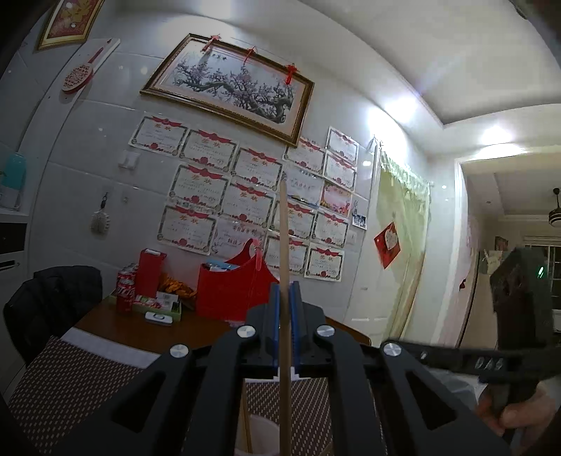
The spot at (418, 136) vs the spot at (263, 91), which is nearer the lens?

spot at (263, 91)

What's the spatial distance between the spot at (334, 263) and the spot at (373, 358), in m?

1.30

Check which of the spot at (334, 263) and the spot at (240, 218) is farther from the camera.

spot at (334, 263)

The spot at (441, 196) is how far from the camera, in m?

1.81

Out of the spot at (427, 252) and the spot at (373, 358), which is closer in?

spot at (373, 358)

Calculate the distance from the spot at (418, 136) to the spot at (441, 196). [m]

0.67

